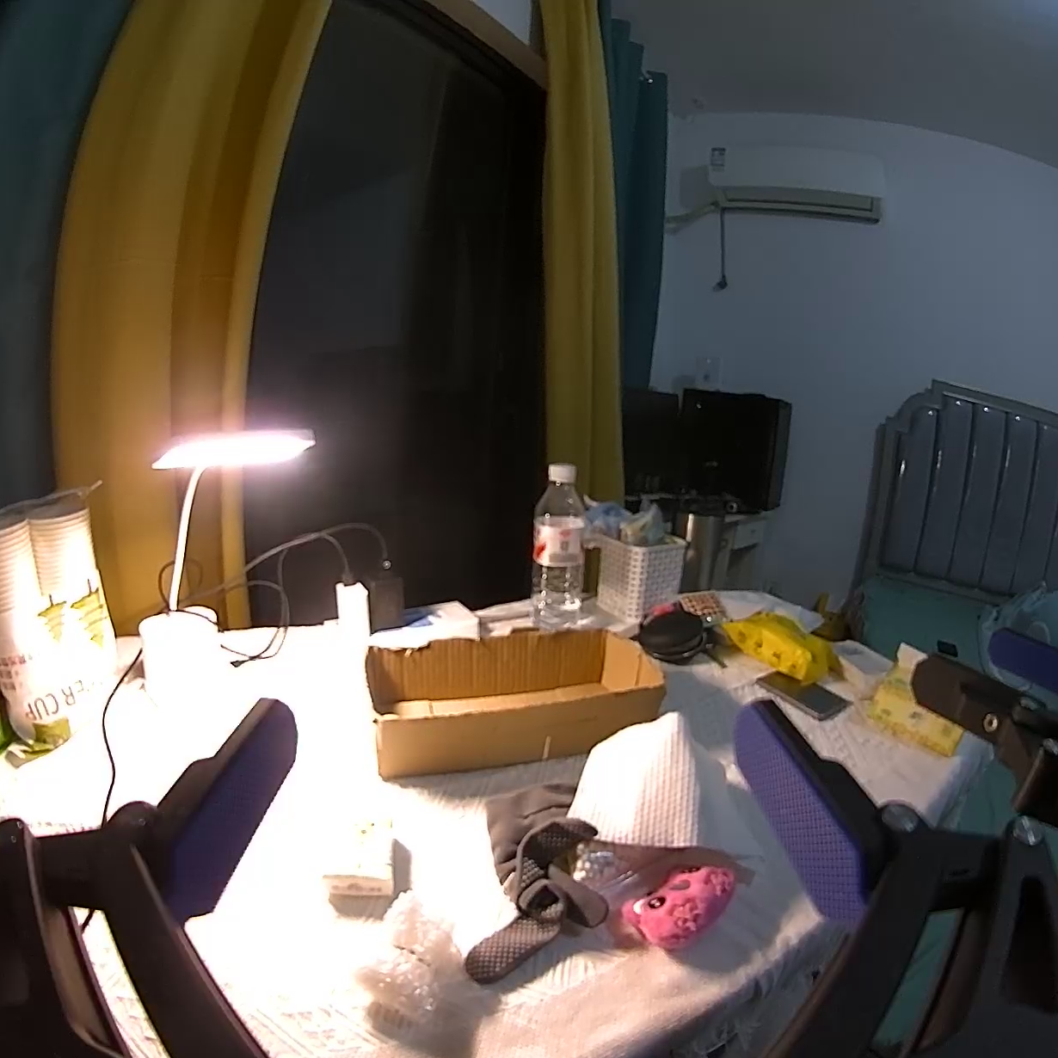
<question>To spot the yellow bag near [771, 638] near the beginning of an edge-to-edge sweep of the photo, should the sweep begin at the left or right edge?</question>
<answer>Right</answer>
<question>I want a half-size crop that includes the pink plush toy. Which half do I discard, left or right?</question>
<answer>Left</answer>
